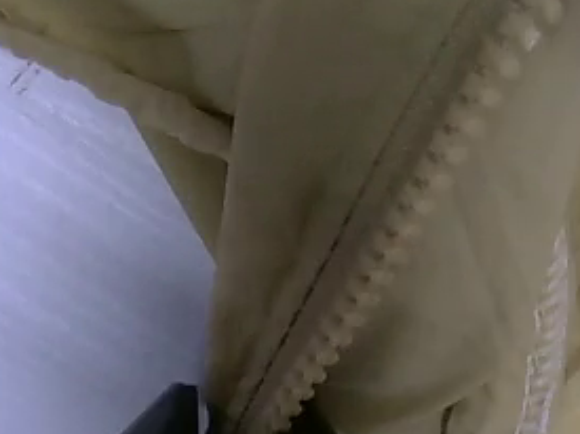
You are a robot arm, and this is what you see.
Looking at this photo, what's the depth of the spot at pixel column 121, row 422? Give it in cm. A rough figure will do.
15 cm.
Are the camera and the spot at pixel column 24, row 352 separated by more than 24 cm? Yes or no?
No.
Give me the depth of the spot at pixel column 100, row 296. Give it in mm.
141 mm.
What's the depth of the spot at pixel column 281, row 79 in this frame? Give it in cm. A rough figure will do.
12 cm.
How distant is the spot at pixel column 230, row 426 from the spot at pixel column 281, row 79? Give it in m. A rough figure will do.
0.06 m.
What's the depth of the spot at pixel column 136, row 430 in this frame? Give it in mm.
115 mm.
